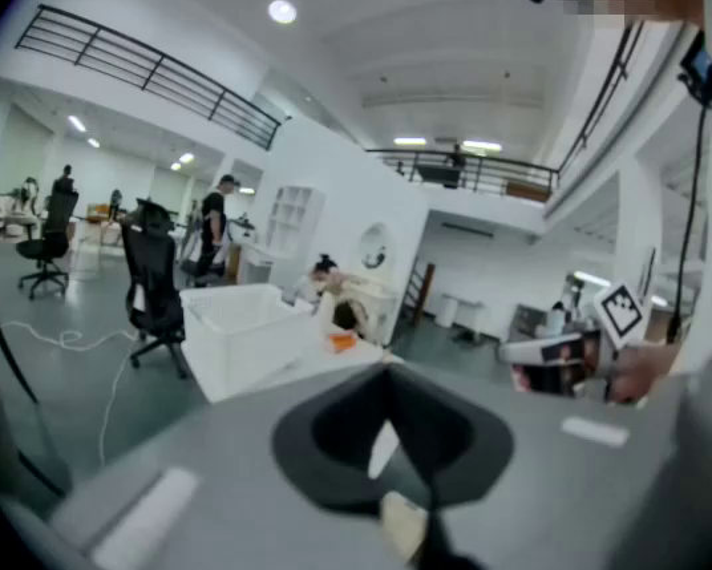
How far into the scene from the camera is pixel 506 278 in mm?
3666

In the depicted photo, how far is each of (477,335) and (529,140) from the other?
5894 millimetres

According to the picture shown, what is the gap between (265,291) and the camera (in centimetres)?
78.6

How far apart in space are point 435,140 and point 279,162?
524.3cm

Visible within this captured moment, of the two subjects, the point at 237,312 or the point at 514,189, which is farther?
the point at 514,189

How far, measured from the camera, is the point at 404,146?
247.08 inches

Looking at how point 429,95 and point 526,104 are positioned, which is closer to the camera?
point 526,104

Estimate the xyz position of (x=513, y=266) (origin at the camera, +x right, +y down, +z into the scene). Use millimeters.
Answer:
(3454, -353, 3582)

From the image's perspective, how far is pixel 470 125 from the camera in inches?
168.97

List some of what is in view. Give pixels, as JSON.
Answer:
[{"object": "basket", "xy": [243, 324]}]

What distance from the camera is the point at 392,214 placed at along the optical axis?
95.34 inches

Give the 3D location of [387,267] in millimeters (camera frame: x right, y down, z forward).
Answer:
(386, -213, 2448)

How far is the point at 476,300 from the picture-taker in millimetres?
4032

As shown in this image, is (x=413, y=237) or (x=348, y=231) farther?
(x=348, y=231)

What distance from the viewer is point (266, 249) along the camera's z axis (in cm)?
312.7

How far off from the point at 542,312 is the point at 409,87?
686.7 cm

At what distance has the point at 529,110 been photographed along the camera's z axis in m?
2.714

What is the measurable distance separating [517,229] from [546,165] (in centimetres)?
301.5
